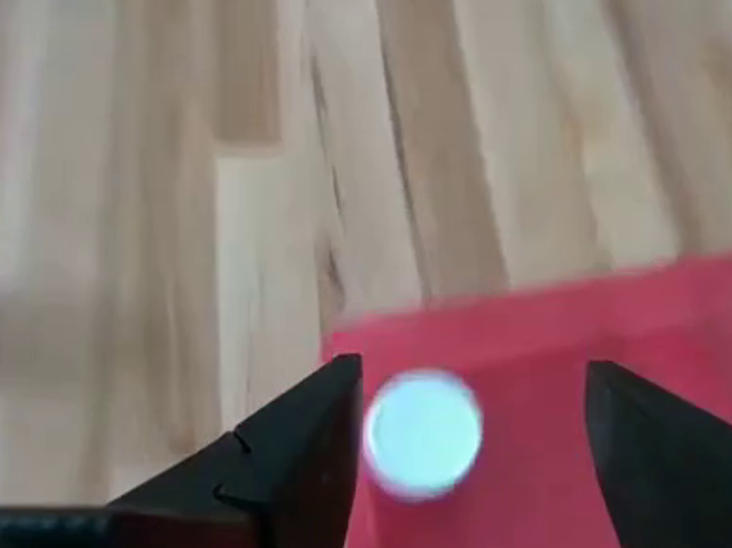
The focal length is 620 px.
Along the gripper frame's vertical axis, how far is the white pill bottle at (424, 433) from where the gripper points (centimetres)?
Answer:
5.4 down
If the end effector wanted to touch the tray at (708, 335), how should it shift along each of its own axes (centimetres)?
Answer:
12.1 right, then 6.4 down, then 16.5 forward
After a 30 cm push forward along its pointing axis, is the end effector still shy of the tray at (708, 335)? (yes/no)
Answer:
no
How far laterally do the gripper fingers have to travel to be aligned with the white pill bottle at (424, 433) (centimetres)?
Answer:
1.1 left
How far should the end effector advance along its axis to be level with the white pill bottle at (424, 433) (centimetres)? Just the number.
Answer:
6.8
